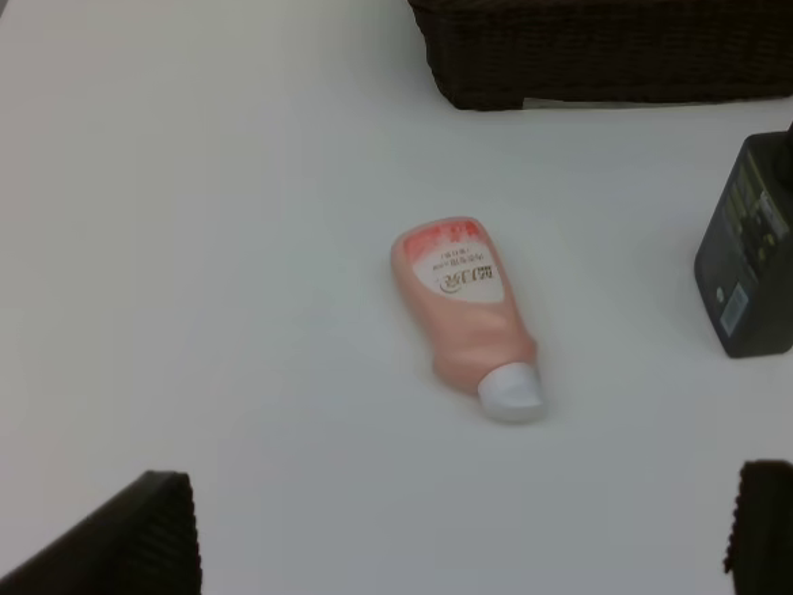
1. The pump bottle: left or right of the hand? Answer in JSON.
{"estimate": "right"}
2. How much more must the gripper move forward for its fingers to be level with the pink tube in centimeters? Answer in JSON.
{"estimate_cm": 26.2}
